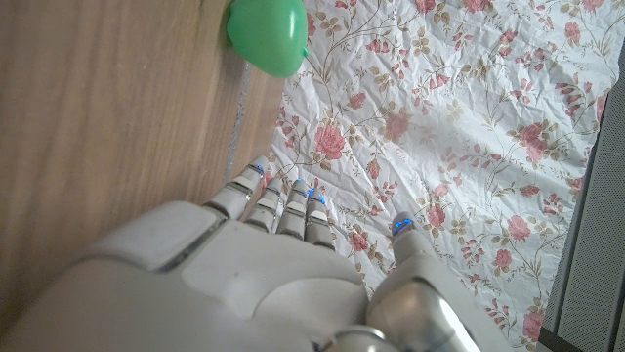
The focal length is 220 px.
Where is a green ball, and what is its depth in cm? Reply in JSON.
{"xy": [268, 22], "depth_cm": 18.6}
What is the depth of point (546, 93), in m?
0.54
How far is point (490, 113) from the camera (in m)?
0.56
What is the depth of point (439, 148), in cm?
55.6
